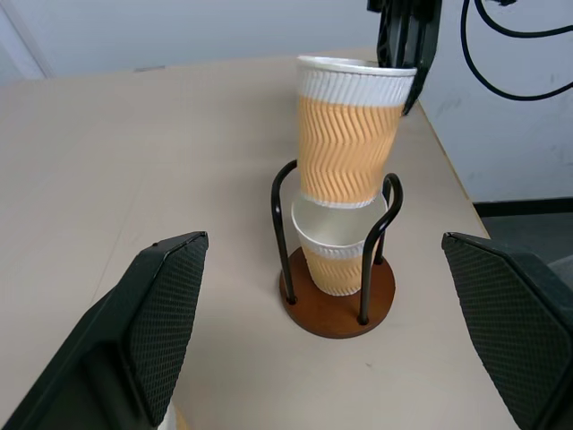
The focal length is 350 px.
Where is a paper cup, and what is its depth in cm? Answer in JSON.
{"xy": [351, 98], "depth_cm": 19.0}
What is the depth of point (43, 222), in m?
0.44
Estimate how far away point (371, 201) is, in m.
0.24
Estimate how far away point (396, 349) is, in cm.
29.3
